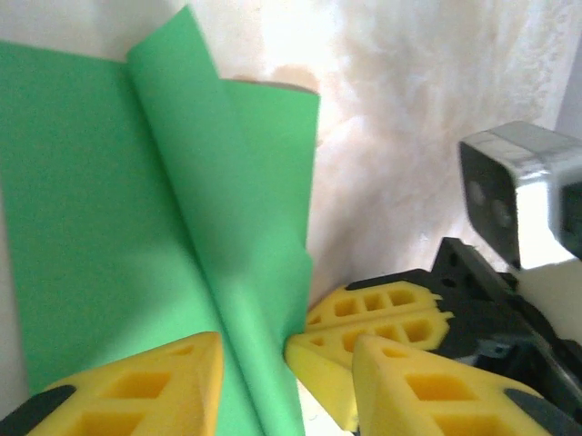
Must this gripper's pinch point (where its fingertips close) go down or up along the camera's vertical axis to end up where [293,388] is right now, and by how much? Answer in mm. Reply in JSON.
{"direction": "down", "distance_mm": 37}

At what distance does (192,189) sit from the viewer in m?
0.09

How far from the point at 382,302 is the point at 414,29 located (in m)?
0.13

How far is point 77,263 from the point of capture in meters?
0.08

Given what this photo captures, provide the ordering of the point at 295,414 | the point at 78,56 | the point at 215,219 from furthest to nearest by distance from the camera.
the point at 295,414
the point at 215,219
the point at 78,56

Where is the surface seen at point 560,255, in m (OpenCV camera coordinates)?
(0.084, 0.011, 0.108)

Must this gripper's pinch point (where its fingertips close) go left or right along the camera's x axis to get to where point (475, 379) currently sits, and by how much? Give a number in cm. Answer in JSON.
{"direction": "right", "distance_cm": 3.5}

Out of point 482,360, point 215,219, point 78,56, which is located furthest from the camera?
point 482,360

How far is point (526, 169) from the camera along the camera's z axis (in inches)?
4.03

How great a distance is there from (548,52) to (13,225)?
499 mm

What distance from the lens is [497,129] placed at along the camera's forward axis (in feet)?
0.42

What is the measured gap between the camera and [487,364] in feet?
0.41

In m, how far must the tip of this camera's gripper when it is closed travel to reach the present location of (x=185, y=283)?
0.04

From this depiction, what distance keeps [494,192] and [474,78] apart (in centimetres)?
16.4

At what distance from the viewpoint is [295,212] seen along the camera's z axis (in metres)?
0.14

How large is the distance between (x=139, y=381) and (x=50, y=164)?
4.9 cm

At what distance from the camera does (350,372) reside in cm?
12.2

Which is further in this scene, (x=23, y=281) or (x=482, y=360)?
(x=482, y=360)

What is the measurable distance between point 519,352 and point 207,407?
0.351 ft

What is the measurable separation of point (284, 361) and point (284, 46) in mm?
117

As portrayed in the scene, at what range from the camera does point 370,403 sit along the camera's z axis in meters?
0.08

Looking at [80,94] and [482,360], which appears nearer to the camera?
[80,94]

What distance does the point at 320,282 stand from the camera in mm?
162

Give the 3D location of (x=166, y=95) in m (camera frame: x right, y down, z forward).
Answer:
(-0.027, -0.029, 0.083)

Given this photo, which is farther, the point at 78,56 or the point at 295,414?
the point at 295,414

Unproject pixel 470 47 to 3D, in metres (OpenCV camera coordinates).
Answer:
(0.119, -0.111, 0.226)

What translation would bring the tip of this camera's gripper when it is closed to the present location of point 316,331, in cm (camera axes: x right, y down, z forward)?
(1.2, 1.1, 5.1)
